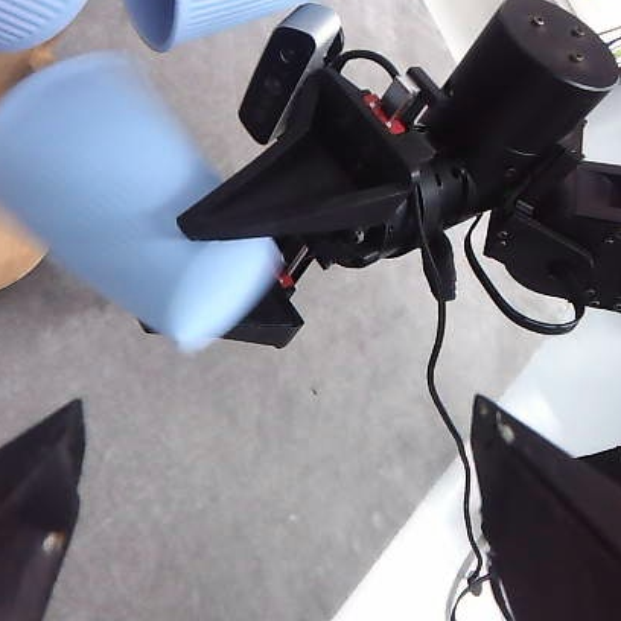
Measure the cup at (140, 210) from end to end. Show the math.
Actual size ≈ 12.0 cm
Endpoints: (17, 87), (244, 314)
Apparent size = √((244 − 17)² + (314 − 87)²) = 321 px
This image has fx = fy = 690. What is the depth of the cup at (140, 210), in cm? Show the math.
Distance from the camera = focal length × actual size ÷ apparent size = 690 × 12.0 ÷ 321 = 25.8 cm
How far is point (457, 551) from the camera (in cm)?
57.8
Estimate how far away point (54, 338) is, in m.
0.414
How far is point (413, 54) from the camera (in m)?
0.852
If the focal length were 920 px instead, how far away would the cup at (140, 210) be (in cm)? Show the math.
Distance from the camera = focal length × actual size ÷ apparent size = 920 × 12.0 ÷ 321 = 34.4 cm
